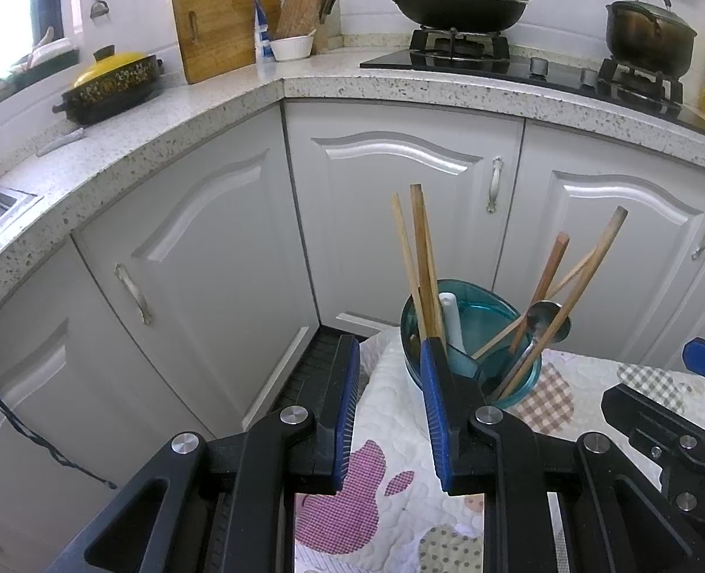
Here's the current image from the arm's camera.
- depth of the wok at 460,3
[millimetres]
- about 527 mm
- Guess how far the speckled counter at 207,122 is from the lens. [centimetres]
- about 44.9 cm
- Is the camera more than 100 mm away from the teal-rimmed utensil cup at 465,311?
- yes
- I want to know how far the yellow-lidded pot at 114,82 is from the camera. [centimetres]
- about 52.8 cm
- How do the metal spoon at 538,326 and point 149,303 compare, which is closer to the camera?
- the metal spoon at 538,326
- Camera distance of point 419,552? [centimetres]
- about 25.7 cm
